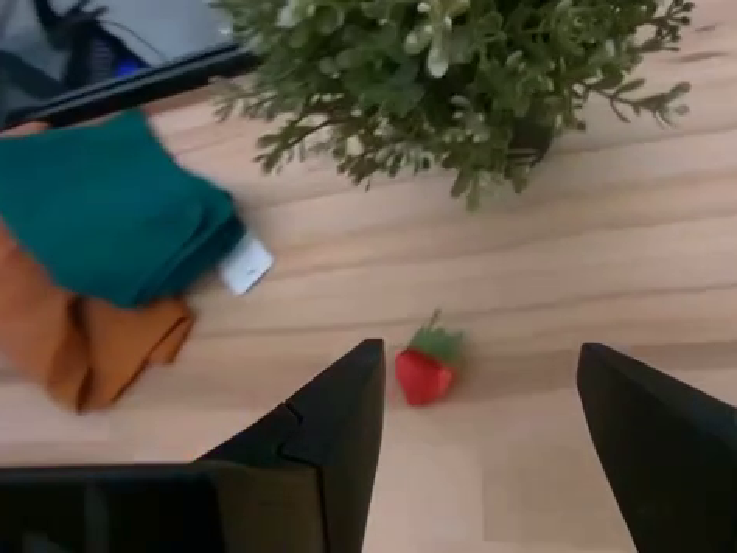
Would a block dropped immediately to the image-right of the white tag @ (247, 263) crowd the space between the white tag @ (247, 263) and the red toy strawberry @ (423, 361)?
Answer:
Yes.
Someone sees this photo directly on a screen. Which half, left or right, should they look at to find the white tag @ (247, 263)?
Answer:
Left.
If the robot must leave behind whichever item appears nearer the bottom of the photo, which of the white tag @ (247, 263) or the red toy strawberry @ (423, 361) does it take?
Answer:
The white tag.
